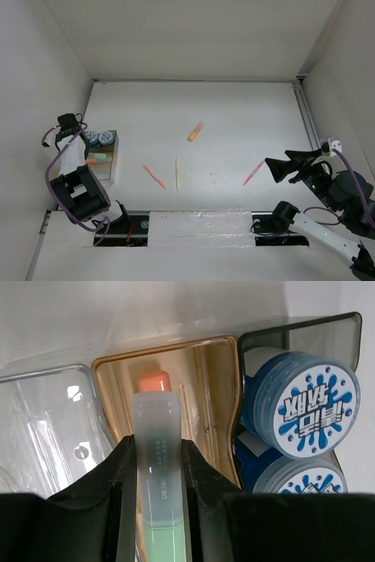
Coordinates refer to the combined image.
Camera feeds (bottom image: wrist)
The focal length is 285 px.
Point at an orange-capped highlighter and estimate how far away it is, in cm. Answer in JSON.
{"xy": [154, 382], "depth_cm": 20.4}
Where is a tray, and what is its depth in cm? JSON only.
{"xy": [105, 402], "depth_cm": 21.9}
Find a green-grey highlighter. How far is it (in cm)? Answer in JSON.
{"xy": [155, 423], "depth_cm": 13.9}
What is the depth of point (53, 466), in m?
0.234
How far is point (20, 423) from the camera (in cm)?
21.9
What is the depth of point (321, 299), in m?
0.225
